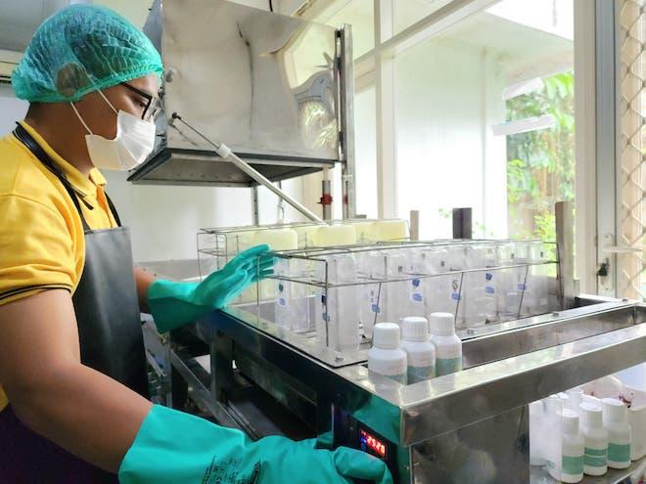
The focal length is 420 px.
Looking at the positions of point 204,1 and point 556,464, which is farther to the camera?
point 204,1

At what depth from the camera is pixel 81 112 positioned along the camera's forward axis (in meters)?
0.91

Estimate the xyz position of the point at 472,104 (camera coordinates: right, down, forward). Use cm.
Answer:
(113, -104, 315)

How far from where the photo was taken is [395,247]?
3.25 feet

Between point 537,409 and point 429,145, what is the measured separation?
2621 millimetres

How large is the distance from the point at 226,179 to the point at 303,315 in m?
1.62

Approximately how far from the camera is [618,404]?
0.75 metres

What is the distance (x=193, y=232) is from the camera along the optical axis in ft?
9.52

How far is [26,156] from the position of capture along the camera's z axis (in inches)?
30.6

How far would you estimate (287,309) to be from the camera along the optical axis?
1.02m

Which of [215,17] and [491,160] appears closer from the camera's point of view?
[215,17]

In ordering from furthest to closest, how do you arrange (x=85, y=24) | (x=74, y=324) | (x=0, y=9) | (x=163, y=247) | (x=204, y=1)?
(x=163, y=247) > (x=0, y=9) > (x=204, y=1) > (x=85, y=24) > (x=74, y=324)

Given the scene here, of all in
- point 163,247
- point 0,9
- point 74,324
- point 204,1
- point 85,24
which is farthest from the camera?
point 163,247

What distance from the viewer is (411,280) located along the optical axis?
0.93m

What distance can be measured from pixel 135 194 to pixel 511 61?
2.70m

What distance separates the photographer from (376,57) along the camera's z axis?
2617 mm

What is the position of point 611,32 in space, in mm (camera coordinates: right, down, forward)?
(987, -718, 1431)

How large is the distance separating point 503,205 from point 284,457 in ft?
9.01

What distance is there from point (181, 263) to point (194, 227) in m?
0.61

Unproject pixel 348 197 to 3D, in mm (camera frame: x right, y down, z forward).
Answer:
(128, -223, 2064)

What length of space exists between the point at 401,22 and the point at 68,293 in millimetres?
2913

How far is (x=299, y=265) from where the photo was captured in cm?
108
